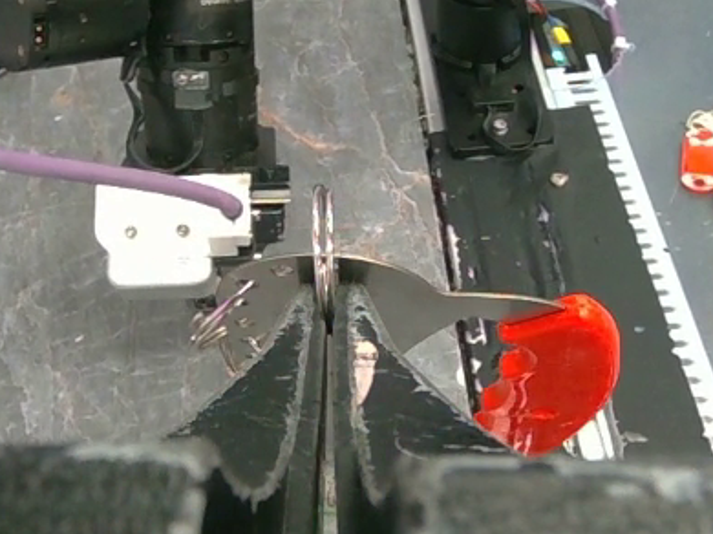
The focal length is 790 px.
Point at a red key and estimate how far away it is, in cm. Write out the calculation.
Pixel: (551, 394)
Edge pixels: (500, 361), (614, 389)
Size in pixels = √((614 - 500)² + (389 - 361)²) = 117 px
True size ≈ 2.7 cm
Depth = focal length · true size / size in pixels = 790 · 2.7 / 117 = 18.2 cm
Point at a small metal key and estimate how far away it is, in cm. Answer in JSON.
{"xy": [706, 119], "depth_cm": 52.0}
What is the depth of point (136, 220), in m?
0.306
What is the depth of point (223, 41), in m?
0.350
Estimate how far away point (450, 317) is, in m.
0.157
